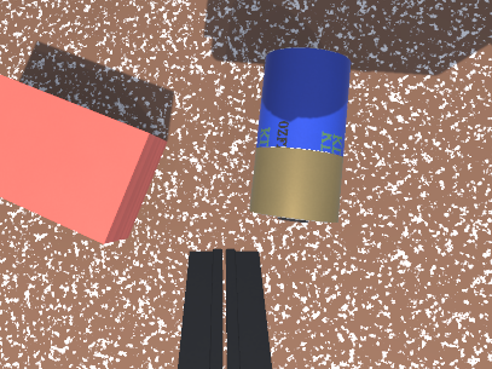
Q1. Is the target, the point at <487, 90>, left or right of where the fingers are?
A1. right

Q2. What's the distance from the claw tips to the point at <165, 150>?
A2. 105 mm

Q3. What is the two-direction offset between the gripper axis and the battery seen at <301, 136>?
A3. right: 27 mm; up: 2 mm

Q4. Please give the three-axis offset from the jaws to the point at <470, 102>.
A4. right: 99 mm; up: 4 mm; forward: 94 mm

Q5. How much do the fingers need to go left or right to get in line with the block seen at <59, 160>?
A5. left: 63 mm

